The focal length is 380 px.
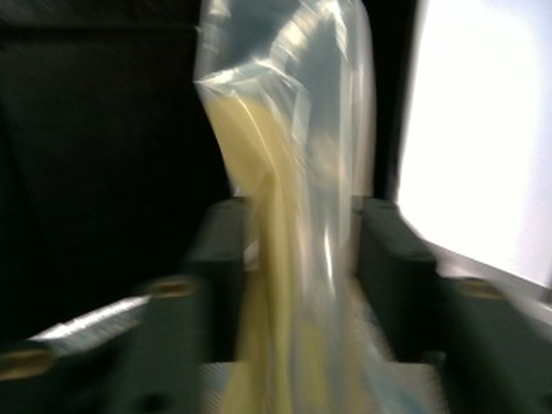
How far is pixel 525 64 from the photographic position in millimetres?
1360

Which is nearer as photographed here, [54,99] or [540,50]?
[54,99]

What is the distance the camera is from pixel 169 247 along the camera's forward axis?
1.38 meters

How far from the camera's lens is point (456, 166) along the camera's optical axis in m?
1.65

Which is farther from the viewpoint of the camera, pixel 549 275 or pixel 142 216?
pixel 549 275

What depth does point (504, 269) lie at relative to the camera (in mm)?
1661

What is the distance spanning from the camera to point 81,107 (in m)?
1.03

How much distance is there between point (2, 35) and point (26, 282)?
0.68 metres

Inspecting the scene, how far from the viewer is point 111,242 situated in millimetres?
1230

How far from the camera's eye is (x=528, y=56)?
1.34 meters

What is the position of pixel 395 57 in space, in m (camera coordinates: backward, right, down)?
(-1.512, 0.482, -0.601)

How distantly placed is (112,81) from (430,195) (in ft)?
4.68

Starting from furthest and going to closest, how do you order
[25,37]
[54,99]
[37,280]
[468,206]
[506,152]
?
1. [468,206]
2. [506,152]
3. [37,280]
4. [54,99]
5. [25,37]

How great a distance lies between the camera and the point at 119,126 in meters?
1.11

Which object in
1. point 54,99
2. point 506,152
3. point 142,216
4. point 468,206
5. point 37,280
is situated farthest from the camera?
point 468,206

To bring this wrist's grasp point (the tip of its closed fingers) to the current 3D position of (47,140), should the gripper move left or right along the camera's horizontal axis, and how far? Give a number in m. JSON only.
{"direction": "left", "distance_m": 0.630}

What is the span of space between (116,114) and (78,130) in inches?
4.48

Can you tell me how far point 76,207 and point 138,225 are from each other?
0.689ft

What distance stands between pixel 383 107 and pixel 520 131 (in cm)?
52.4

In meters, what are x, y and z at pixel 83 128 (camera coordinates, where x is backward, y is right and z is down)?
(-1.052, -0.547, -0.223)

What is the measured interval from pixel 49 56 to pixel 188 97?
1.322 ft

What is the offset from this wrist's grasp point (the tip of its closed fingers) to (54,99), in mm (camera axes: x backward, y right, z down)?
(-864, -594, -292)

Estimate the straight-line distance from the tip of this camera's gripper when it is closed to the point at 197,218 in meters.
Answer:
1.34

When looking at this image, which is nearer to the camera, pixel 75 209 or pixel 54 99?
pixel 54 99

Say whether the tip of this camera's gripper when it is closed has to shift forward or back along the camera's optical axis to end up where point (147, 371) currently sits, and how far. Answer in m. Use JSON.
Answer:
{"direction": "back", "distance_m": 0.059}

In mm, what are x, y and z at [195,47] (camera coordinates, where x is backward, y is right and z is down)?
(-1148, -248, -492)

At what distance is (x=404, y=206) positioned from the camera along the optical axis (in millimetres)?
1892
